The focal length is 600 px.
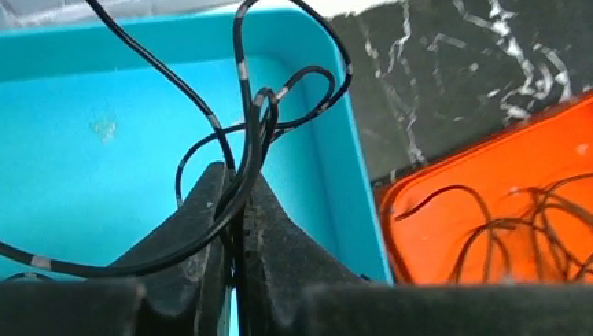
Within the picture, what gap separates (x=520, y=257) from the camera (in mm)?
304

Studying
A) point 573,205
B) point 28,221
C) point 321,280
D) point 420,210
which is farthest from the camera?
point 573,205

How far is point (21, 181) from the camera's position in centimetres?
24.8

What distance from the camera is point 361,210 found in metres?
0.237

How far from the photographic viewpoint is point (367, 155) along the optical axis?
29.7 centimetres

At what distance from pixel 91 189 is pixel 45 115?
0.129ft

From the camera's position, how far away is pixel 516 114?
325 millimetres

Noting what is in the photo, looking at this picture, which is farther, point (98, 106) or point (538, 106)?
point (538, 106)

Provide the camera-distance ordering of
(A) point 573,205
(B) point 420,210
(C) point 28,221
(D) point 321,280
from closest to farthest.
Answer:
(D) point 321,280
(C) point 28,221
(B) point 420,210
(A) point 573,205

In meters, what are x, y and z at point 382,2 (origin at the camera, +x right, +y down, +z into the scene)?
(0.046, -0.090, 0.319)

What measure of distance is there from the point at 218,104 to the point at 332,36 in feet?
0.222

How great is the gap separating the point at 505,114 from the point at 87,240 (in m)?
0.221

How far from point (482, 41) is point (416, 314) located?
319 mm

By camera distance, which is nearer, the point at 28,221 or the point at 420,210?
the point at 28,221

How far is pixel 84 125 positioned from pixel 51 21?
0.171 feet

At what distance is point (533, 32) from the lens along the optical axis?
34.0 cm

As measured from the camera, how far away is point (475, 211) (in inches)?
11.93

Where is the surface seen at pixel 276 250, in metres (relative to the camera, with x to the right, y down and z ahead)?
(-0.003, 0.013, 0.095)

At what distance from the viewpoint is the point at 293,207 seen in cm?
27.4

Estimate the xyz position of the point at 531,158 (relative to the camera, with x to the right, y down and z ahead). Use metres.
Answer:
(0.120, -0.006, 0.318)

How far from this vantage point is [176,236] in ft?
0.324

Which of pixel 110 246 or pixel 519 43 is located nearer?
pixel 110 246

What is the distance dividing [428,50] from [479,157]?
0.062 meters
